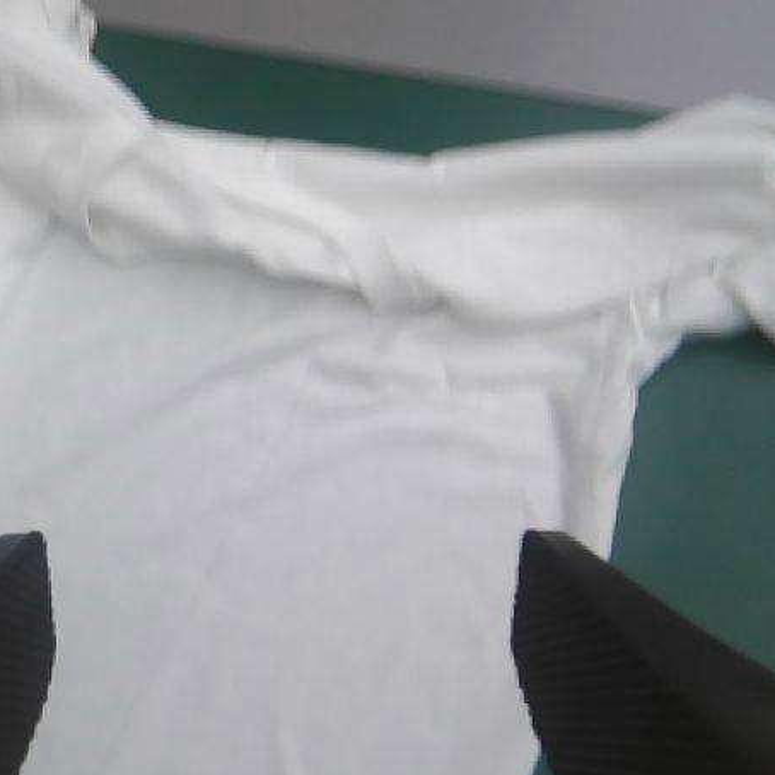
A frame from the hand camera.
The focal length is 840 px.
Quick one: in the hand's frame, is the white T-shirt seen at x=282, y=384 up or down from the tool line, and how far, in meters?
0.085 m down
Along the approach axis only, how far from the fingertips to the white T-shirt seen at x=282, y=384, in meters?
~0.293 m
